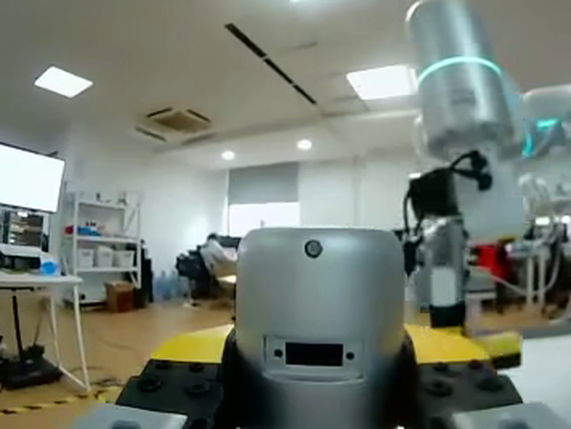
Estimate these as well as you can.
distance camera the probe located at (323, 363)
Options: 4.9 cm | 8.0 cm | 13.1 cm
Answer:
8.0 cm
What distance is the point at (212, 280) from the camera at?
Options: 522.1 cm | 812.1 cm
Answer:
522.1 cm
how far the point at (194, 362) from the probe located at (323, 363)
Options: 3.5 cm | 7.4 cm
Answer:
3.5 cm
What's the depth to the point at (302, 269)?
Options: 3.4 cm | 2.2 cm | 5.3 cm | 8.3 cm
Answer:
8.3 cm
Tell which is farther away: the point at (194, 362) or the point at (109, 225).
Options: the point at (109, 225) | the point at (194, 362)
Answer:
the point at (109, 225)
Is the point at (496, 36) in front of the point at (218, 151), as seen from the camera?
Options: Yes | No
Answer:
Yes
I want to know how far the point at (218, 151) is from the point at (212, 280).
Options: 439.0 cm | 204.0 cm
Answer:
204.0 cm
